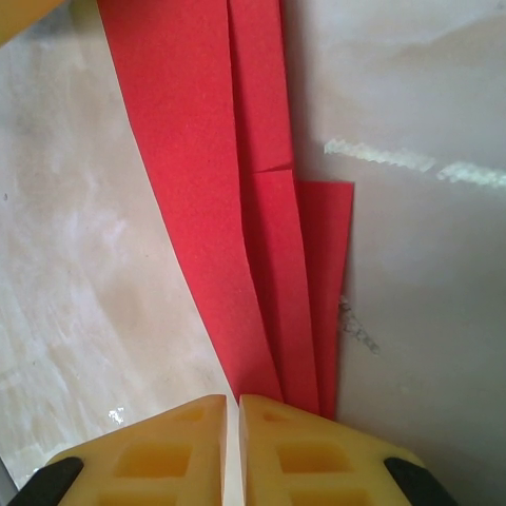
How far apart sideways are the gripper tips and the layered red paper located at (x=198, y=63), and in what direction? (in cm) 0.8 centimeters left to line up with the layered red paper located at (x=198, y=63).
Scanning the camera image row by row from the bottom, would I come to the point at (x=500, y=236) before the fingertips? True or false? False.
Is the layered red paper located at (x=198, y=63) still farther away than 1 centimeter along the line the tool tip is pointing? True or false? True.
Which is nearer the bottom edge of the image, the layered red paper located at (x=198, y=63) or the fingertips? The fingertips are nearer the bottom of the image than the layered red paper located at (x=198, y=63).
